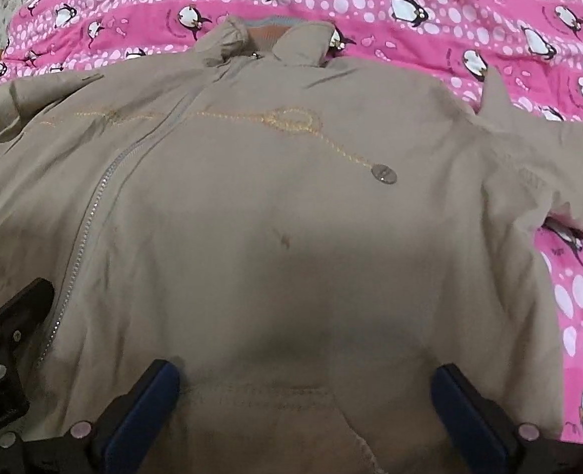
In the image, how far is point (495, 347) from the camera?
0.304 ft

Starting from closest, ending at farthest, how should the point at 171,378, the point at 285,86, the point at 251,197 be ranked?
the point at 171,378
the point at 251,197
the point at 285,86

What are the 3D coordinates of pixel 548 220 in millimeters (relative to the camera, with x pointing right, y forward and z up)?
(171, 153, 18)

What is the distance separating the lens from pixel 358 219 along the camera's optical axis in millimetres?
138

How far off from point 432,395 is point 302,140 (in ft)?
0.469

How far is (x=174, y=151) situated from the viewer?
16.0 cm

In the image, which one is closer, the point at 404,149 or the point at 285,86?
the point at 404,149

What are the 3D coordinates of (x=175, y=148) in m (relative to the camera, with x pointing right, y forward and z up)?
(-0.066, 0.162, 0.052)

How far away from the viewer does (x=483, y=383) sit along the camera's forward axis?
0.086 meters

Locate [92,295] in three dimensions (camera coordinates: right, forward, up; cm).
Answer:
(-8.5, 10.9, -2.2)

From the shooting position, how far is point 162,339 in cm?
10.2

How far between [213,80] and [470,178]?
20.9cm

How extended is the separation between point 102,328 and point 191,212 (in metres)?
0.064

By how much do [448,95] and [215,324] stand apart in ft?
0.778

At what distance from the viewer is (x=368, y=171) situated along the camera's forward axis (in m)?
0.158

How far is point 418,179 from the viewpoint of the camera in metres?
0.157

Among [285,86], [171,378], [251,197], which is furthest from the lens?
[285,86]

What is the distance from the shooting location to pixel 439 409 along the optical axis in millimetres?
83

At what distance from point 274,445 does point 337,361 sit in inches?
1.44

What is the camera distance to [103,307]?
4.21 inches

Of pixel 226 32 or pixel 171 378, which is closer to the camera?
pixel 171 378

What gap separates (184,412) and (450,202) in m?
0.151

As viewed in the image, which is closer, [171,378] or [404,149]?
[171,378]
